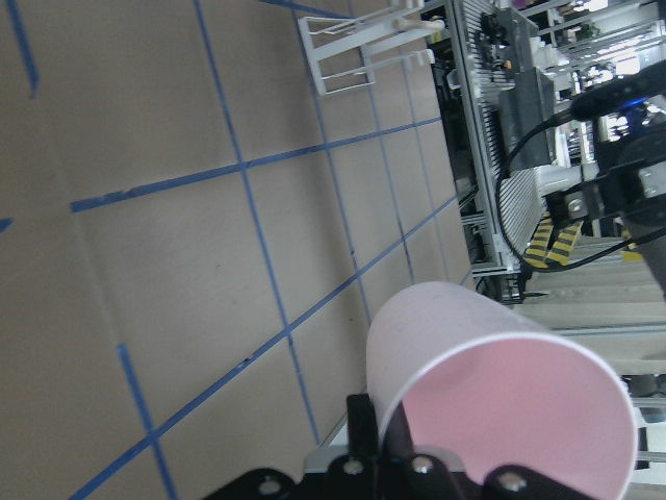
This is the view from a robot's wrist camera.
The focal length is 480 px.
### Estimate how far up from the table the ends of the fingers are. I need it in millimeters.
The tips are 388 mm up.

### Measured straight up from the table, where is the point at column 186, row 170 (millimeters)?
Its height is 0 mm.

